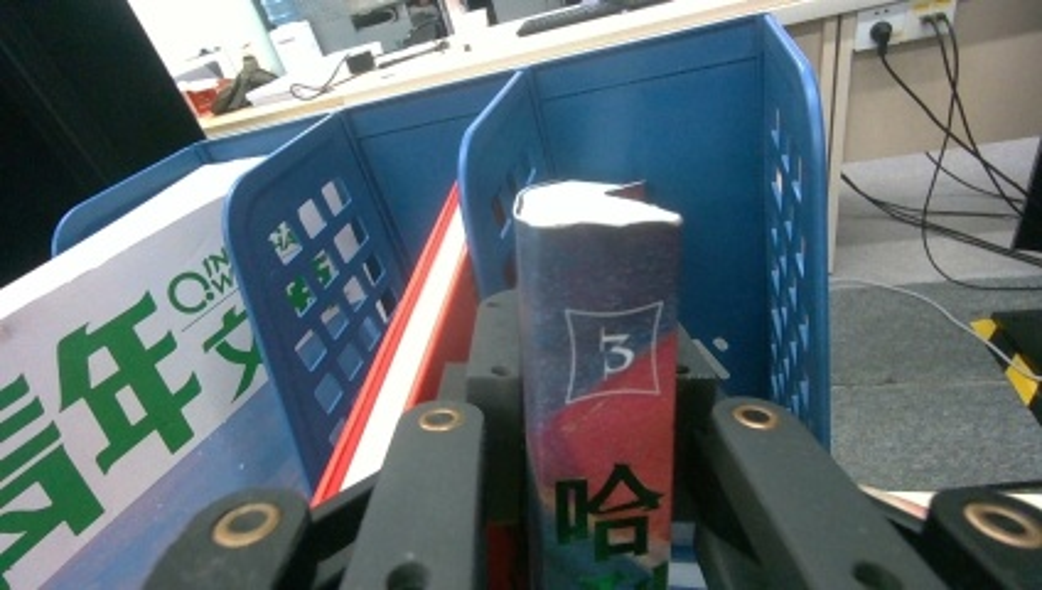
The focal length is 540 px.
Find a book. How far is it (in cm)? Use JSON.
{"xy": [598, 239], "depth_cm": 6.2}
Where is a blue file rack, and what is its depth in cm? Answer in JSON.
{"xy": [681, 111], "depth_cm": 19.5}
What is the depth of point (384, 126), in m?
0.223
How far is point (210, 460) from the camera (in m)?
0.206
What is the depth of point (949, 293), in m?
1.323
